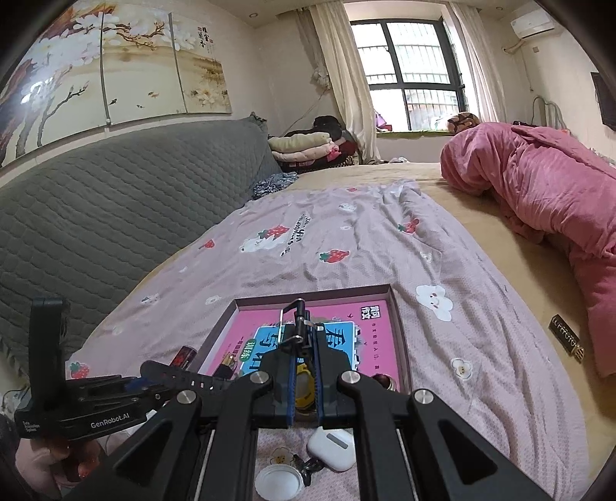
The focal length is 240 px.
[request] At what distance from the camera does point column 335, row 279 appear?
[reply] 0.487 m.
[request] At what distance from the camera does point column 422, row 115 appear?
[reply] 2.610 m.
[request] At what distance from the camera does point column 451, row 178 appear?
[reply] 0.830 m.
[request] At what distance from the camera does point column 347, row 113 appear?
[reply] 2.187 m.
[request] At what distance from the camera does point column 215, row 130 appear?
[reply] 1.170 m.
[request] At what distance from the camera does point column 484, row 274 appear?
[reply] 0.378 m.
